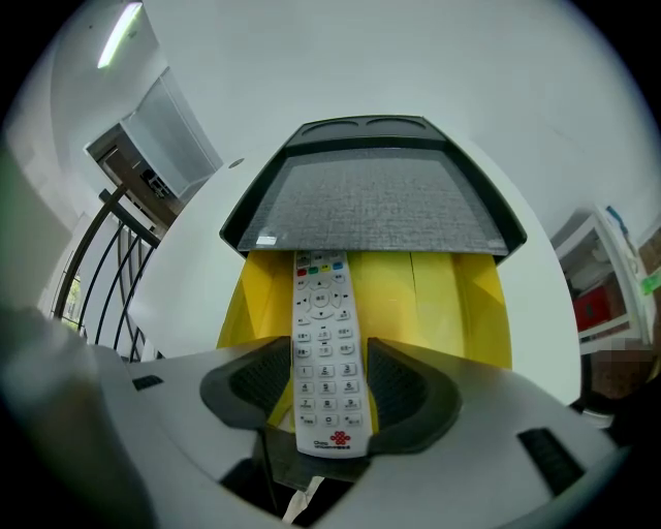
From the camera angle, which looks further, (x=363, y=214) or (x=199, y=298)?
(x=199, y=298)

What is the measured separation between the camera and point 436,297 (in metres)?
0.12

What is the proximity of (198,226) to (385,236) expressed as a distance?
0.37 metres

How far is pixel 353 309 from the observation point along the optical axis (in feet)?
0.36

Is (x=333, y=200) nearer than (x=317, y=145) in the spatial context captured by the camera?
Yes

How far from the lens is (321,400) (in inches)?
3.39

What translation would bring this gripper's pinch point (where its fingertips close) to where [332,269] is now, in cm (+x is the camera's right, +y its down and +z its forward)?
(1.0, -4.8, 1.9)

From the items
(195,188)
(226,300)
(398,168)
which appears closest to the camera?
(398,168)

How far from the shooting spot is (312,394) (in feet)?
0.29

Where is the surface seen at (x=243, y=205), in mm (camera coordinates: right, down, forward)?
(-74, -50, 121)

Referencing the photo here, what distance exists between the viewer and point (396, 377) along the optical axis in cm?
6.2

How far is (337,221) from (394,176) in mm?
71

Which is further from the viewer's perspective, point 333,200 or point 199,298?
point 199,298

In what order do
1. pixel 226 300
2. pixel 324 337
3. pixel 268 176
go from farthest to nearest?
pixel 226 300, pixel 268 176, pixel 324 337

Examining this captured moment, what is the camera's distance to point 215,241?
9.12 inches

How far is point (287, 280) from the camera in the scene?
5.85 inches

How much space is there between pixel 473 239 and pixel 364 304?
3.73 inches

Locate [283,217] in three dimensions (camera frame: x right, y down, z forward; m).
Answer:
(-0.037, -0.037, 0.121)

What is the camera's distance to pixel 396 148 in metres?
0.14

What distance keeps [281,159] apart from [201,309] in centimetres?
21.8

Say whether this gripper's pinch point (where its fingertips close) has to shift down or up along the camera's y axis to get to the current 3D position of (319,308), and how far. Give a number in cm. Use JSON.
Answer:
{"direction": "up", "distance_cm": 2.0}

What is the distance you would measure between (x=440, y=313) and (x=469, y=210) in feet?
0.28

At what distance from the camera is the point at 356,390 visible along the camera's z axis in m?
0.09

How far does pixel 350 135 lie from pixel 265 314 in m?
0.21

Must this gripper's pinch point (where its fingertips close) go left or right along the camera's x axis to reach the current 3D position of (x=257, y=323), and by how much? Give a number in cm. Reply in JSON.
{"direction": "left", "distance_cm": 5.8}

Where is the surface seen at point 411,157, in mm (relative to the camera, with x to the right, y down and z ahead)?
(84, -108, 130)

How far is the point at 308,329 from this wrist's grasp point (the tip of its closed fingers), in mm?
9
